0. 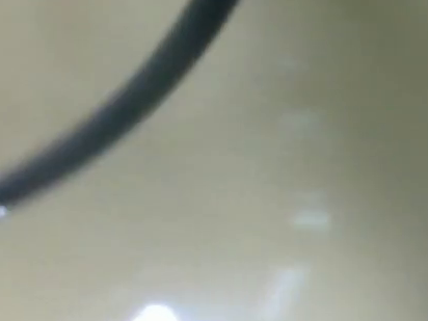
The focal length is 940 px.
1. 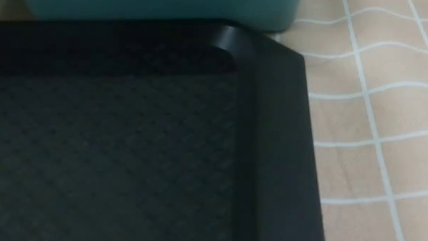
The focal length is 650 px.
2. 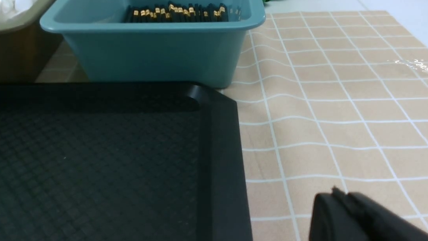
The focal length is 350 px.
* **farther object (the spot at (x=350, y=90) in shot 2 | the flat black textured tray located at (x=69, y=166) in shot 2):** spot at (x=350, y=90) in shot 2
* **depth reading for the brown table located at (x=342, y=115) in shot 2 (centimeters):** 38
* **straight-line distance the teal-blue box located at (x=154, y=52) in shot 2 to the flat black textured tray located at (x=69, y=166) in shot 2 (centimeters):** 14
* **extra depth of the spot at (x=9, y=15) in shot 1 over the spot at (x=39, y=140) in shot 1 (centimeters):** 10
